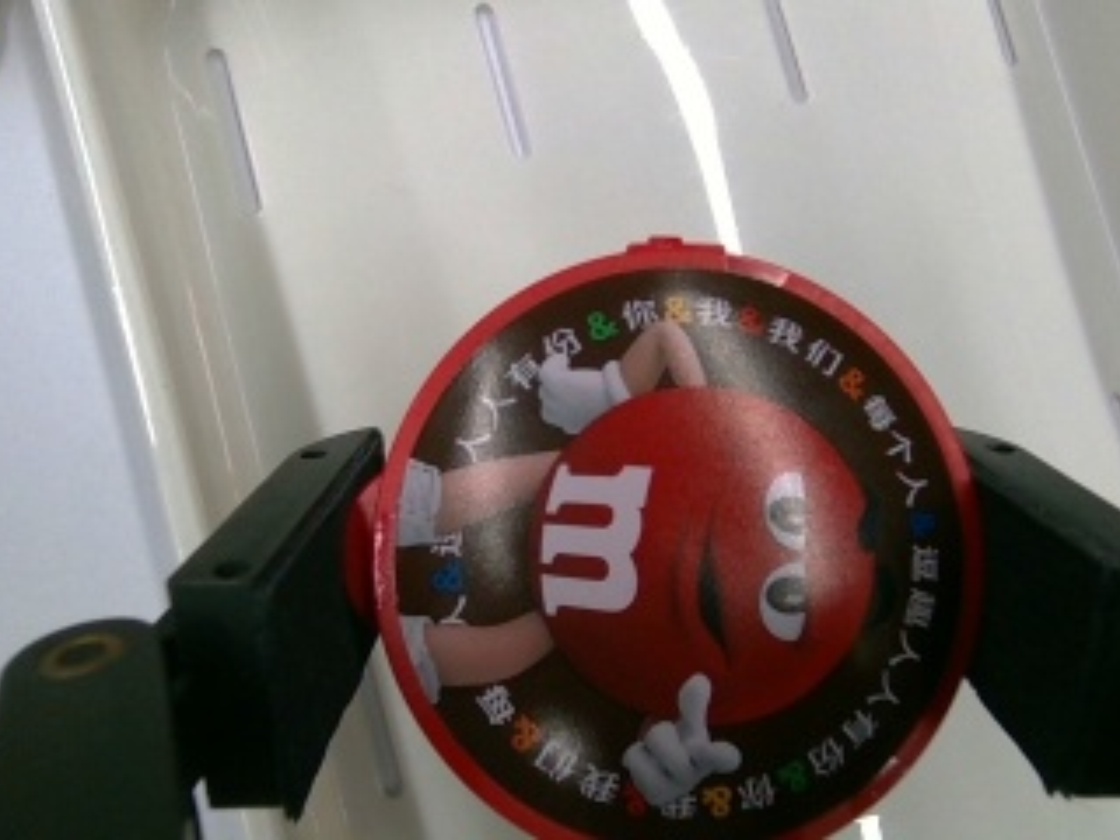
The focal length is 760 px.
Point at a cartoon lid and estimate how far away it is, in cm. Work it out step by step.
Location: (680, 568)
Endpoints: (383, 539), (978, 539)
Size in the image = 978 - 383 = 595 px
Actual size ~ 5.8 cm
Depth = focal length * actual size / size in the image = 760 * 5.8 / 595 = 7.4 cm
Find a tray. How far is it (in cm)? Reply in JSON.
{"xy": [999, 162], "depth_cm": 17.4}
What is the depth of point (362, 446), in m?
0.093
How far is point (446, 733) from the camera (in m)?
0.069
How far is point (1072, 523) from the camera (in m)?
0.071
